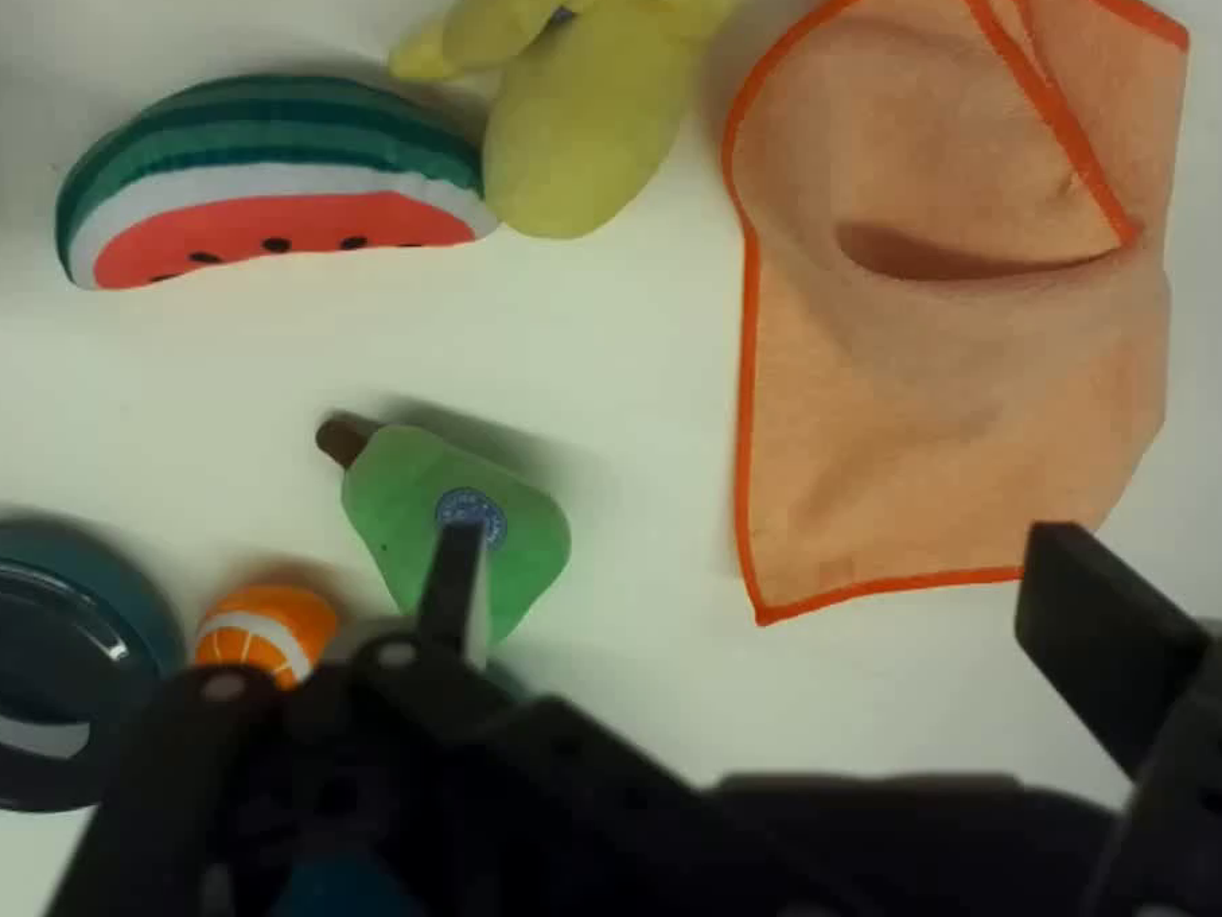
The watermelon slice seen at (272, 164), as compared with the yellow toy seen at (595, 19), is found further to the left in the image.
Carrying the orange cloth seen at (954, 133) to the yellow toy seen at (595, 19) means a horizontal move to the left in the frame.
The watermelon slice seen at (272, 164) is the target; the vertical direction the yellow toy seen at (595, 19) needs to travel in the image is down.
